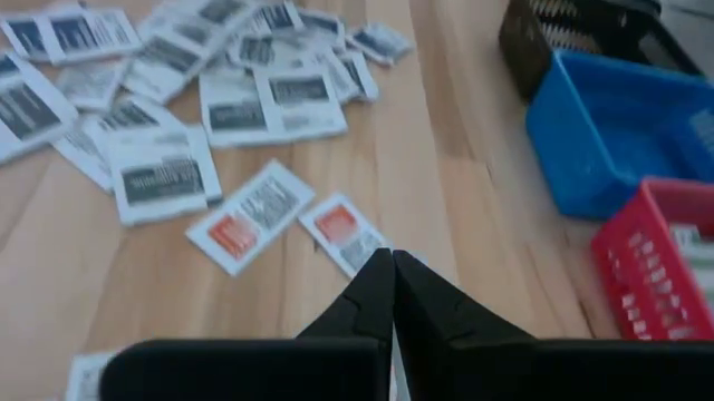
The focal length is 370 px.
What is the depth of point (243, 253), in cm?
18.2
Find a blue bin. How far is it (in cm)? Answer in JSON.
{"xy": [610, 106], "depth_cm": 29.7}
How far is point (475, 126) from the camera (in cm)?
27.9
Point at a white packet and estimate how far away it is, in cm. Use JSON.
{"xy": [243, 226], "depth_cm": 19.0}
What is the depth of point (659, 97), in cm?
29.2
